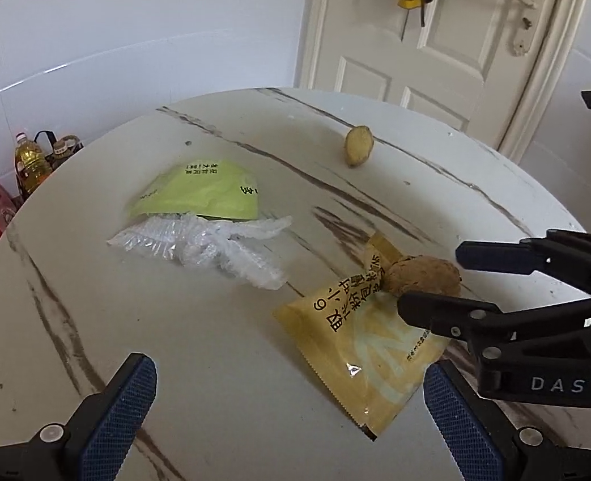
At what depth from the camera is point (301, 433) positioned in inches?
6.13

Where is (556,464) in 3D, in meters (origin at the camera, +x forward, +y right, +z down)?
(0.052, 0.059, 0.048)

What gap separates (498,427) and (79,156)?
0.369m

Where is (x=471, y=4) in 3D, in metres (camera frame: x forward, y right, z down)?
(0.748, 0.487, -0.658)

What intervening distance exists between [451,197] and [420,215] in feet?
0.174

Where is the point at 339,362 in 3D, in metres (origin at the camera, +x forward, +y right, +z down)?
(0.175, 0.023, 0.062)

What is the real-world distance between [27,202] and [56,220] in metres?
0.053

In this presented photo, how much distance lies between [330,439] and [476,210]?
24.2cm

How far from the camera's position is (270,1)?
1123 millimetres

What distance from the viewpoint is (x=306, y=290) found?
216 millimetres

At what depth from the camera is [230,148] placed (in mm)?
318

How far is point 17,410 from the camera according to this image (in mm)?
135

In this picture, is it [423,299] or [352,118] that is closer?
[423,299]

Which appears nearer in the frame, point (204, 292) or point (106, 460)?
point (106, 460)

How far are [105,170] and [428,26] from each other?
1020 mm

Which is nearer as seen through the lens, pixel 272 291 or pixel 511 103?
pixel 272 291

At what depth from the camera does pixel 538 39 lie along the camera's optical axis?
64.5cm

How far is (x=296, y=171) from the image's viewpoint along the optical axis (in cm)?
30.3

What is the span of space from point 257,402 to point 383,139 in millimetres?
299

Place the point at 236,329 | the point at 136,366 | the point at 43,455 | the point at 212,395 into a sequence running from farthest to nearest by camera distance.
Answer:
the point at 236,329, the point at 212,395, the point at 136,366, the point at 43,455

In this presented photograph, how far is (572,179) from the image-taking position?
73.0cm

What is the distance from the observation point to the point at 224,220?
0.239 metres

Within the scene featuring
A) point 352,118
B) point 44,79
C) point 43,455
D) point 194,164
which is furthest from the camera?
point 44,79
